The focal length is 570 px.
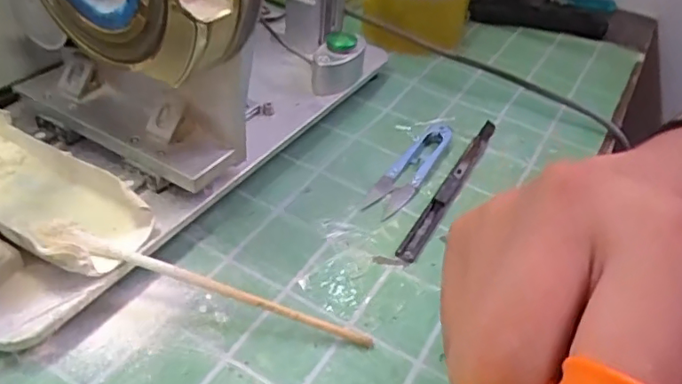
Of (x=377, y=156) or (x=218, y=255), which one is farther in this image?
(x=377, y=156)

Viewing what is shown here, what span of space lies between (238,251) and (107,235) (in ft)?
0.23

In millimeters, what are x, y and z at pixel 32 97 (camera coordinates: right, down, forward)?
(-183, -56, 339)

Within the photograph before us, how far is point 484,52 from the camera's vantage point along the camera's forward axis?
53.1cm

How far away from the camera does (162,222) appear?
29.8 cm

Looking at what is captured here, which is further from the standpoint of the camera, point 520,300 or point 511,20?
point 511,20

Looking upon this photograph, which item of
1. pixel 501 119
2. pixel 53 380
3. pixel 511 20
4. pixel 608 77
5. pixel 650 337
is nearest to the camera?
pixel 650 337

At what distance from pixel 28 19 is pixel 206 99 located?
4.33 inches

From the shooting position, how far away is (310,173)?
374mm

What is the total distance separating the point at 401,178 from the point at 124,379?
0.21 metres

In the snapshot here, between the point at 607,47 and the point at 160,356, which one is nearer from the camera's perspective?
the point at 160,356

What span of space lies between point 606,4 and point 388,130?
38.0 centimetres

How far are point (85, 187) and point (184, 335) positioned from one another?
9.8cm

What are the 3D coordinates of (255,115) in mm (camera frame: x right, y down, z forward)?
(-57, -51, 381)

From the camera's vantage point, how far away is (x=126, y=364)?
0.849 feet

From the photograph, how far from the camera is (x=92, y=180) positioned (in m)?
0.31

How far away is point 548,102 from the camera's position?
46.5 cm

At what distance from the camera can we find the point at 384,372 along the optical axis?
26.9cm

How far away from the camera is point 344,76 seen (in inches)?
16.30

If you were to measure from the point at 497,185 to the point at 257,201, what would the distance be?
0.537ft

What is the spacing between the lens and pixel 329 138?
0.41 meters

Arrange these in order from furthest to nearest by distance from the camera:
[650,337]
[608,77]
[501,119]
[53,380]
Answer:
[608,77] > [501,119] > [53,380] > [650,337]

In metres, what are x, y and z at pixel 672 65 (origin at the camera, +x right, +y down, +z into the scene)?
(0.373, -0.142, 0.645)
